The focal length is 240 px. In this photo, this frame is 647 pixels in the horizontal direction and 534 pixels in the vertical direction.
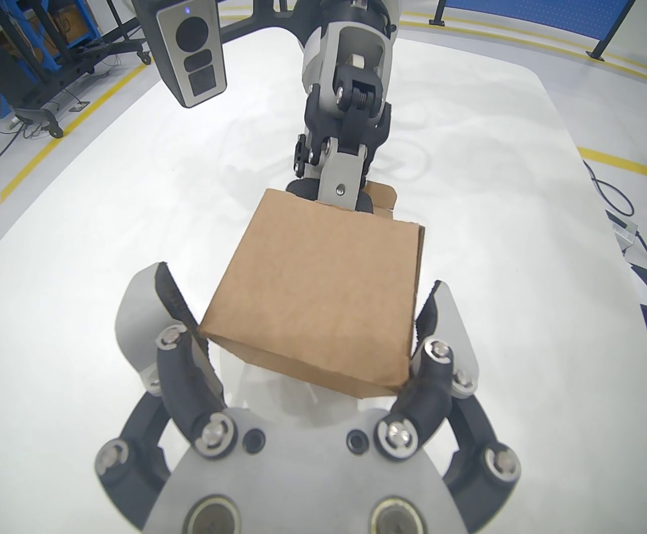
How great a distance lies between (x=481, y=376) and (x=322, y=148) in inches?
7.12

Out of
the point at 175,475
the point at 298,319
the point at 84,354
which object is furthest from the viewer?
the point at 84,354

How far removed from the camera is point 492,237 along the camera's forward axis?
8.51 inches

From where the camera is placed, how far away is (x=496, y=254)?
208mm

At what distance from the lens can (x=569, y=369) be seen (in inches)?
6.33

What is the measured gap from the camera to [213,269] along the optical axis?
197 millimetres

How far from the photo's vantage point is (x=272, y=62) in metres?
0.370

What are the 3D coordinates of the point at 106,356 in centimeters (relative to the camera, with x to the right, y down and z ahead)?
(-14.3, 6.0, 16.3)

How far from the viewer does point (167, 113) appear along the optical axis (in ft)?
0.993

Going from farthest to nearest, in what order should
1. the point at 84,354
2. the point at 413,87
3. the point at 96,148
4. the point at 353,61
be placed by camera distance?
the point at 413,87 → the point at 96,148 → the point at 84,354 → the point at 353,61

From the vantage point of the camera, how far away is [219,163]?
25.7 centimetres

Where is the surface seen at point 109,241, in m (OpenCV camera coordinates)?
(-0.178, -0.026, 0.209)

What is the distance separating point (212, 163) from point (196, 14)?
0.509 feet

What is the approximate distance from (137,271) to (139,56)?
2606 millimetres

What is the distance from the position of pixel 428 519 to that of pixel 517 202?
0.297 m

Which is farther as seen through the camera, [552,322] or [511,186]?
[511,186]

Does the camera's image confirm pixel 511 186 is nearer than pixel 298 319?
No

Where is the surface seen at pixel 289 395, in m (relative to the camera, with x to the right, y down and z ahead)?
(-0.013, 0.079, 0.153)

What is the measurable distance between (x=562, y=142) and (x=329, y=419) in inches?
17.21

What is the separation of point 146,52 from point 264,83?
2402 mm

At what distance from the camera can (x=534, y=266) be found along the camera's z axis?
7.98 inches

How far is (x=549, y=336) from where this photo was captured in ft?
0.568

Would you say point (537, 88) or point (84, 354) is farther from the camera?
point (537, 88)
